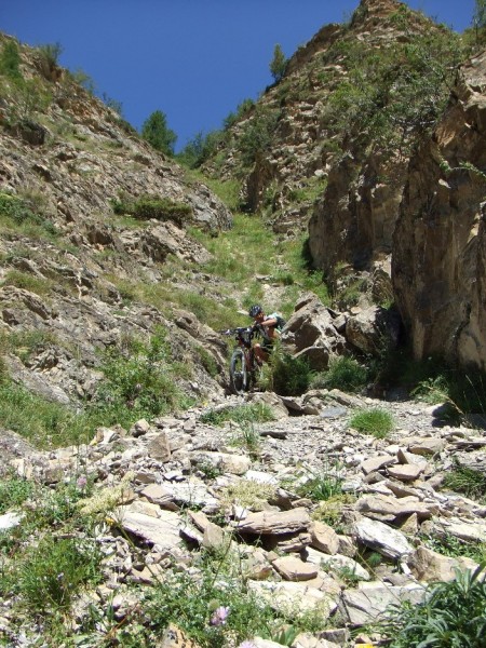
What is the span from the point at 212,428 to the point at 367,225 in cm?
881

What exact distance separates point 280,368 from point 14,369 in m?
4.14

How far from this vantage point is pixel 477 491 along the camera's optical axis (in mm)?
3812

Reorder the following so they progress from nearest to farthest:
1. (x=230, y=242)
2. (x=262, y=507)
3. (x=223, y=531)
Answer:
(x=223, y=531), (x=262, y=507), (x=230, y=242)

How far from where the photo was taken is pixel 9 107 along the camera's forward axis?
16.4m

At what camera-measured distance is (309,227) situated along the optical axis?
701 inches

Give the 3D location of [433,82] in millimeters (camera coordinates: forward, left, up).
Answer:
(10391, -3476, 4401)

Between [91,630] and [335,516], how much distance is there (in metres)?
1.56

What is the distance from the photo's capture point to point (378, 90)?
1316 cm

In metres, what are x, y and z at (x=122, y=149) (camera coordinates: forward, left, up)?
(21.64, 4.57, 6.62)

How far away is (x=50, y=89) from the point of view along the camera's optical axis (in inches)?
844

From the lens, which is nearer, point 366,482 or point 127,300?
point 366,482

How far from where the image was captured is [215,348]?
10.6 meters

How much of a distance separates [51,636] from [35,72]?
2289cm

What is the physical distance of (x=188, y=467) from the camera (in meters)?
4.05

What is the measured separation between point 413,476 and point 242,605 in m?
2.01

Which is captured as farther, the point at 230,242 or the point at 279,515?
the point at 230,242

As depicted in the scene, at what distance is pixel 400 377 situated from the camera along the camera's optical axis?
8.69m

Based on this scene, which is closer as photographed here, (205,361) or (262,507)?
(262,507)

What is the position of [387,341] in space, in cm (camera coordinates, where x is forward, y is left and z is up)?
(939, -238, -29)

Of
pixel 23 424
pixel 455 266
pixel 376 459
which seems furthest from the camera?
pixel 455 266

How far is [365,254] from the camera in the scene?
13.5 metres

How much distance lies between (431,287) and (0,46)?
19.5 metres
